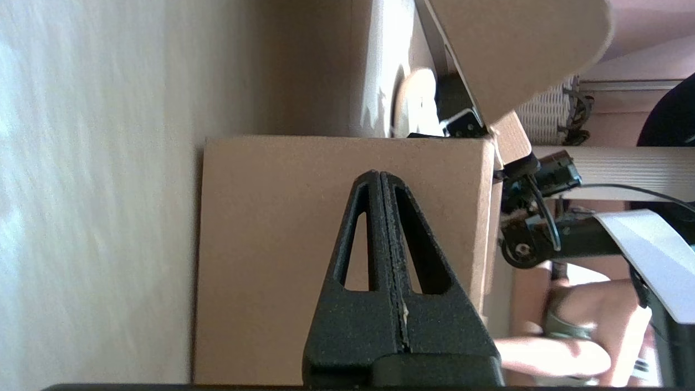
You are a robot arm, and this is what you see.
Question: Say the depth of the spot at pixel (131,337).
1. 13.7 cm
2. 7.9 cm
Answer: 1. 13.7 cm

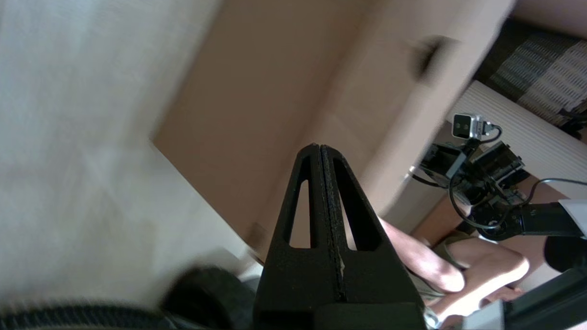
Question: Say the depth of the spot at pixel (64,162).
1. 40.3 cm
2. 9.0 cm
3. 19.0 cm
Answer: 3. 19.0 cm

